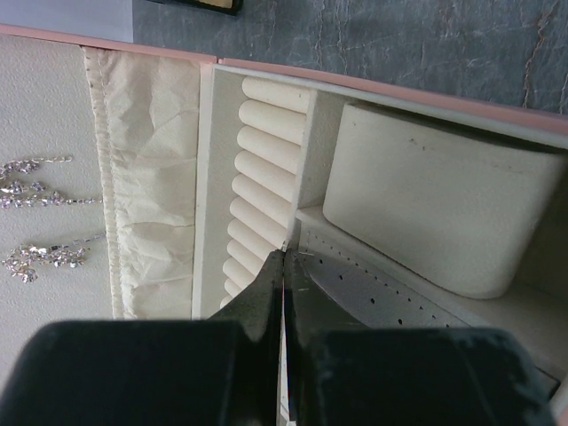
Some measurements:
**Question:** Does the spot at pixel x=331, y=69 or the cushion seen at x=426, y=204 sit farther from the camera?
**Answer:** The spot at pixel x=331, y=69.

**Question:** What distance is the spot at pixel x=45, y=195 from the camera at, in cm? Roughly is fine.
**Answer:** 17 cm.

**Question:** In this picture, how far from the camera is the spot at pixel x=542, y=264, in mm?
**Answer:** 108 mm.

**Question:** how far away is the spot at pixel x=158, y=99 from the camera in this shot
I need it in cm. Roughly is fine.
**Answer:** 18 cm.

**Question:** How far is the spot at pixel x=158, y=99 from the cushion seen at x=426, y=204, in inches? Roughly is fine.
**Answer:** 6 in.

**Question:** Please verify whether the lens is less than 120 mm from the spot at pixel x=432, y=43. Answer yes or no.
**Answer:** No.

